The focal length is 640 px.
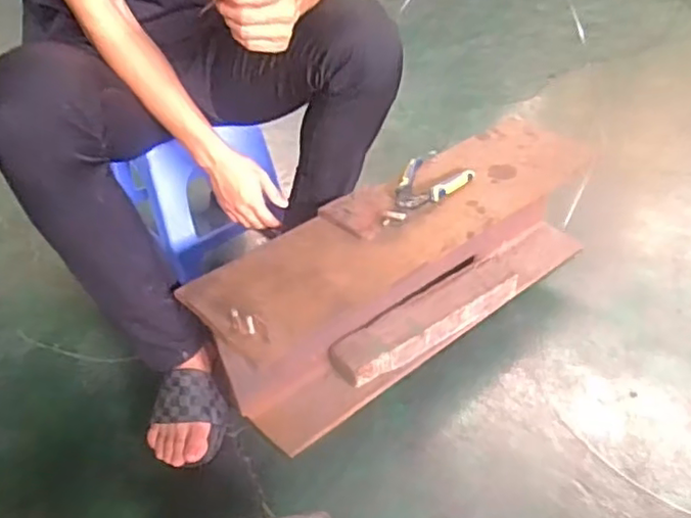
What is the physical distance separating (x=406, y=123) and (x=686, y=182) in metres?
0.713

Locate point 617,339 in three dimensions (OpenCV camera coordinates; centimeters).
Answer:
(46.3, 13.9, 104.8)

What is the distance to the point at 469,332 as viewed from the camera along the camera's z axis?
106.5 cm

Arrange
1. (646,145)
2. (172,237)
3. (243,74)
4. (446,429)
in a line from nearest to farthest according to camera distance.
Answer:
(446,429) → (243,74) → (172,237) → (646,145)

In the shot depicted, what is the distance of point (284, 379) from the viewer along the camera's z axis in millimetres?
973

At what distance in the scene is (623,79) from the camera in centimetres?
185.9

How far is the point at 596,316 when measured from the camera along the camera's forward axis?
1.091m

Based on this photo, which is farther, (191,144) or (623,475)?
(191,144)

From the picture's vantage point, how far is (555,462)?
852 millimetres

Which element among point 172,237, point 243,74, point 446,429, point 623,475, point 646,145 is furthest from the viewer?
point 646,145

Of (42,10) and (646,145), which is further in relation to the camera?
(646,145)

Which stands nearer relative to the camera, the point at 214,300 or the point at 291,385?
the point at 214,300

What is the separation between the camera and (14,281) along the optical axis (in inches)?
50.74

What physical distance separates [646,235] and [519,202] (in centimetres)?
39.2

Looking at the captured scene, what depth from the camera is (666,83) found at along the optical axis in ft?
5.992

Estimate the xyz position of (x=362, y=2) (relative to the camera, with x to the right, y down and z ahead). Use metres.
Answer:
(0.025, -0.312, 0.857)

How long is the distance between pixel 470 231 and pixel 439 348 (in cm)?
20.1

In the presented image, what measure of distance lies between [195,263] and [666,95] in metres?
1.349

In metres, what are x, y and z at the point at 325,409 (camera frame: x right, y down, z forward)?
(-0.028, 0.230, 0.946)

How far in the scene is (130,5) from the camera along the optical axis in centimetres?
97.6

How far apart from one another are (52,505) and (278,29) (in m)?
0.684

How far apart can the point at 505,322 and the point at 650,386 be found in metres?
0.256

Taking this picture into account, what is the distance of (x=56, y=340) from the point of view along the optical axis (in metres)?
1.129
